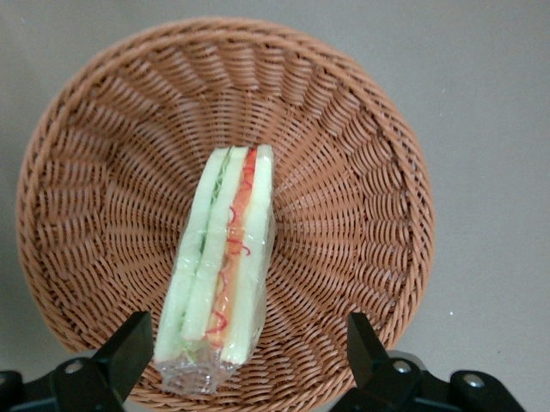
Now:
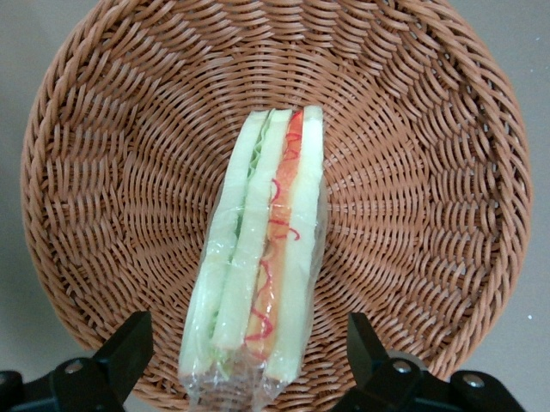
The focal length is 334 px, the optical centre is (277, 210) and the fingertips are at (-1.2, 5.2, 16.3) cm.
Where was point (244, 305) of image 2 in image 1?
[205, 307]
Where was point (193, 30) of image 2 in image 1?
[166, 82]
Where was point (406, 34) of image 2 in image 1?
[335, 91]
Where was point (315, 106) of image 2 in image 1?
[267, 145]
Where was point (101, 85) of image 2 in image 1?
[88, 127]
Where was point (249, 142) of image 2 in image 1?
[213, 175]
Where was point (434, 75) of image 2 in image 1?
[359, 122]
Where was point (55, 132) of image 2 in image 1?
[47, 166]
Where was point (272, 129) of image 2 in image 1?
[232, 164]
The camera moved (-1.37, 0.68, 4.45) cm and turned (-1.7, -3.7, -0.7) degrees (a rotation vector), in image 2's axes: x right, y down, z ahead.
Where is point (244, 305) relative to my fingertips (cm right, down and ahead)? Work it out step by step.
Match in image 1: (205, 307)
Lens distortion: small
With the camera's turn undone = (205, 307) rotated by (1.7, 3.7, 0.7) degrees = (227, 295)
Shift in x = 227 - 244 = -17 px
Pixels from centre = 227 - 277 = -50 px
Depth = (focal length * move right - pixels from centre * move ahead) / shift = (334 * (-1.37) - (-50) * 4.45) / (-17) = (-457.58 - (-222.5)) / (-17) = -235.08 / (-17) = 13.8 cm
Right of the camera = (x - centre x) * depth / focal length = (244 - 277) * 13.8 / 334 = -1.4 cm
Down from the camera = (y - centre y) * depth / focal length = (305 - 210) * 13.8 / 334 = 3.9 cm
Offset = (right, down, depth) - fingertips = (-1.4, 3.9, 13.8) - (-1.2, 5.2, 16.3) = (-0.2, -1.3, -2.5) cm
Between the fingers? maybe
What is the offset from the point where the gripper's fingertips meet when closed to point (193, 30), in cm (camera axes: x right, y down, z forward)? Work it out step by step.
Match in image 1: (166, 82)
Lens distortion: small
With the camera's turn undone = (166, 82) rotated by (1.7, 3.7, 0.7) degrees = (190, 72)
Shift in y = 72 - 30 = 42 px
Pixels from centre = 72 - 210 = -138 px
Depth = (focal length * move down - pixels from centre * move ahead) / shift = (334 * 0.68 - (-138) * 4.45) / 42 = (227.12 - (-614.1)) / 42 = 841.22 / 42 = 20.0 cm
Right of the camera = (x - centre x) * depth / focal length = (193 - 277) * 20.0 / 334 = -5.0 cm
Down from the camera = (y - centre y) * depth / focal length = (30 - 210) * 20.0 / 334 = -10.8 cm
Offset = (right, down, depth) - fingertips = (-5.0, -10.8, 20.0) - (-1.2, 5.2, 16.3) = (-3.8, -16.0, 3.7) cm
Between the fingers? no
